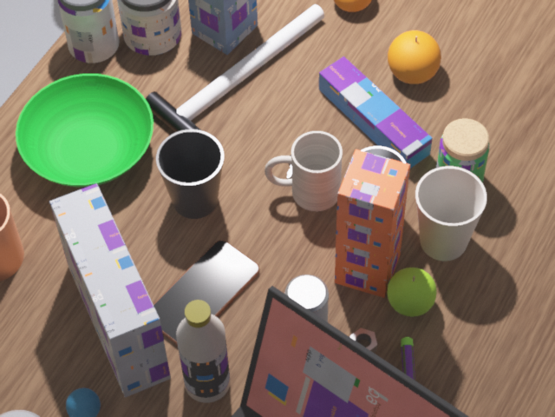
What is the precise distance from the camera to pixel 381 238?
167.2cm

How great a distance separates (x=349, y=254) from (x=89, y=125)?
1.504ft

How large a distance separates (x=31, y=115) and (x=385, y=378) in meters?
0.700

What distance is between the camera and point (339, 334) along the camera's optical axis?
1.521m

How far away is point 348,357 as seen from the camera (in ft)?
5.015

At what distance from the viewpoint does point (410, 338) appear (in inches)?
68.67

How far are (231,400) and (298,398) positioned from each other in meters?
0.129

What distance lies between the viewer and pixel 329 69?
6.400 ft

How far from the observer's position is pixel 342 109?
1953mm

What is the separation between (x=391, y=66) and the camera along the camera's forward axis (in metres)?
1.955

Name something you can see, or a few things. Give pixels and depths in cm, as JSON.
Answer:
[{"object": "bottle", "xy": [203, 353], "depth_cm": 160.3}, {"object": "hammer", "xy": [231, 75], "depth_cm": 196.7}]

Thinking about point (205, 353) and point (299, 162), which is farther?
point (299, 162)

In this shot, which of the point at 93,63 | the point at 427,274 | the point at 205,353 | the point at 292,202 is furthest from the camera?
the point at 93,63

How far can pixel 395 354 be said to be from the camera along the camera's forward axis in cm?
174.7

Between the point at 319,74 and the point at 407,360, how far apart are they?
1.501 ft

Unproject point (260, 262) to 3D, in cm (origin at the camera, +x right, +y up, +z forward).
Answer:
(-2.3, -7.3, 182.5)

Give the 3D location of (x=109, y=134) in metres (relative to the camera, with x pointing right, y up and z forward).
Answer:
(-0.240, 0.106, 1.940)

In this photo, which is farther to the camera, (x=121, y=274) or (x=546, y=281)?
(x=546, y=281)
